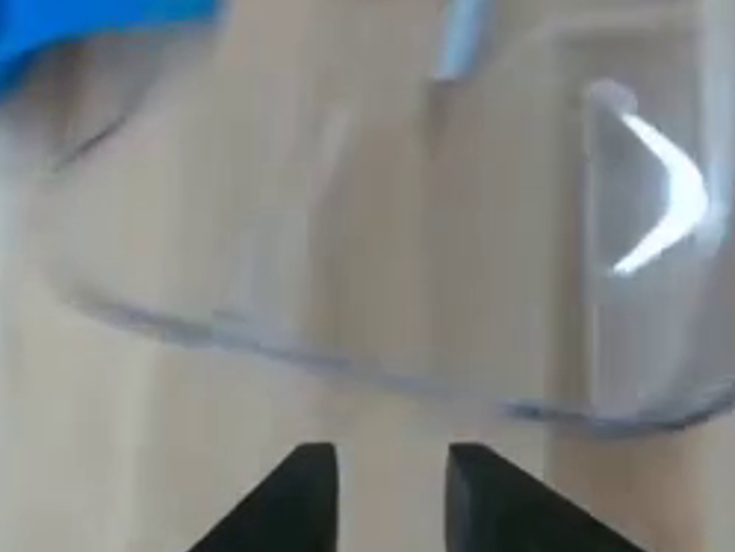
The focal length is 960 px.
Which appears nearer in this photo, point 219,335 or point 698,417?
point 698,417

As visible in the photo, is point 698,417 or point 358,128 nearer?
point 698,417

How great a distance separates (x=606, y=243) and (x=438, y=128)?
6.9cm

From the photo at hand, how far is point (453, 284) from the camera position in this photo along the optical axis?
313 mm

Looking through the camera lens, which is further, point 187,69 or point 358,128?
point 187,69

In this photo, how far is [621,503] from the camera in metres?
0.28

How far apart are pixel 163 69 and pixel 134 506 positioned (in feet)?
0.53

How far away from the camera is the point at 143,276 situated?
1.111 feet

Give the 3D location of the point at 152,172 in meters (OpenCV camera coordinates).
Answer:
(-0.079, -0.038, 0.350)

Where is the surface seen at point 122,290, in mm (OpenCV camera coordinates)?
(-88, 5, 339)

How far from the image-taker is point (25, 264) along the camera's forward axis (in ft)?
1.15

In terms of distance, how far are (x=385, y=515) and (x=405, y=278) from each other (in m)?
0.08

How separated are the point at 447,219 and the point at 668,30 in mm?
94

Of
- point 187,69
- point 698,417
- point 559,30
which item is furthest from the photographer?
point 187,69

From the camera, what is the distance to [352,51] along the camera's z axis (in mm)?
344

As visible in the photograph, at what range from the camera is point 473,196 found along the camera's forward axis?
0.32 m

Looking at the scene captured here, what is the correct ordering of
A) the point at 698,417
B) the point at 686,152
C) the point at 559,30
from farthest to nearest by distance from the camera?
the point at 559,30
the point at 686,152
the point at 698,417

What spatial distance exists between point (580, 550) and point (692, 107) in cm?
26.0

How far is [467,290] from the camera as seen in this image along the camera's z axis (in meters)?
0.31

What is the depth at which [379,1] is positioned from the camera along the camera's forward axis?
34.7 cm

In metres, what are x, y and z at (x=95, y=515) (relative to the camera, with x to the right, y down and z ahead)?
(-0.093, 0.082, 0.318)

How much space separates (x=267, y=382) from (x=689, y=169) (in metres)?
0.15

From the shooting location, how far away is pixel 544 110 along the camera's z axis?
1.057ft
